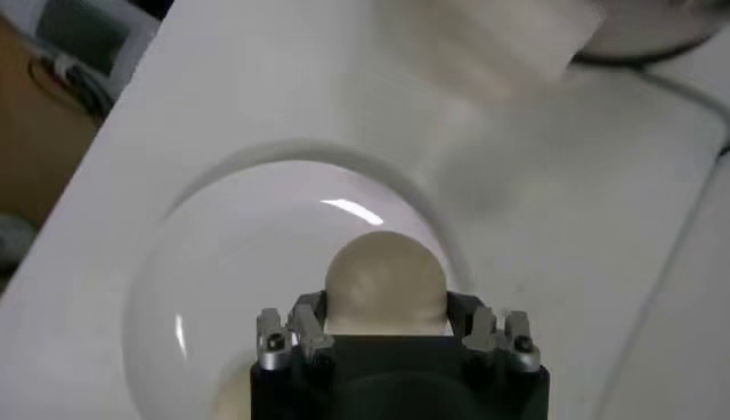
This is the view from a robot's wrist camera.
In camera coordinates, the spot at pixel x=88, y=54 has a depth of 80.2 centimetres.
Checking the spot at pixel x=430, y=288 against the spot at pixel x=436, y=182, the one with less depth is the spot at pixel x=430, y=288.
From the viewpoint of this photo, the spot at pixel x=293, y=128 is 37.3 centimetres away.
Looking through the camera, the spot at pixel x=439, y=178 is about 39.4 centimetres away.
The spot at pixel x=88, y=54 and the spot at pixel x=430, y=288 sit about 95.3 centimetres from each other.
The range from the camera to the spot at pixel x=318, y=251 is 37.5 centimetres.
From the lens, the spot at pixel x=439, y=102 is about 39.1 centimetres away.
